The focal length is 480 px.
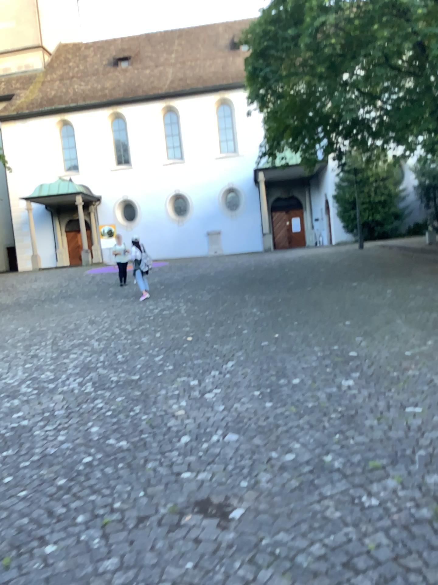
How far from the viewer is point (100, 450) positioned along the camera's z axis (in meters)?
3.56

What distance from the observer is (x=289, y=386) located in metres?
4.50

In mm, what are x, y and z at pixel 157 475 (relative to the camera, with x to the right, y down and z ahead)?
(-389, 1212, 3092)

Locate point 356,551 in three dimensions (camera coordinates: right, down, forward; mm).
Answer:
(612, 1173, 2139)

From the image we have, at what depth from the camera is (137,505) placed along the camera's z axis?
275 cm

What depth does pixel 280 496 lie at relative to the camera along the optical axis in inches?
106

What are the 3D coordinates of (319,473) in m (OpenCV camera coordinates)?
(0.61, 1.12, 2.90)

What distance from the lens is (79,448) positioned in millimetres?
3639

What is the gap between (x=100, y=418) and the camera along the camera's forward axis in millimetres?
4199

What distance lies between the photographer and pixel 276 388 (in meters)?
4.48

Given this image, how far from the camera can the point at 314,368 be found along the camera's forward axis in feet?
16.2

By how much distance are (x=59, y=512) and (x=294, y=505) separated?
133cm

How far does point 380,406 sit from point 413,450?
731mm

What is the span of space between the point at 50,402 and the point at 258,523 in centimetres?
290

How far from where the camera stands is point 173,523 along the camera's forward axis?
2531 mm
